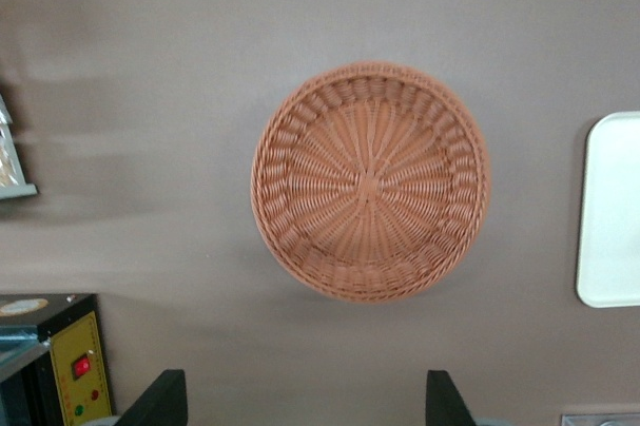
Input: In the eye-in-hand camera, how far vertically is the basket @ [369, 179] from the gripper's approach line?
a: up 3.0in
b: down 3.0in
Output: a
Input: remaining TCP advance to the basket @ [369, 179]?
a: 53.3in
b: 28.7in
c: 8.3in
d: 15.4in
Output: d
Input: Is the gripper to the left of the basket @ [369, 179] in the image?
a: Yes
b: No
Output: a
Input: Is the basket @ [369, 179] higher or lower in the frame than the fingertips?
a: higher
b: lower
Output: a
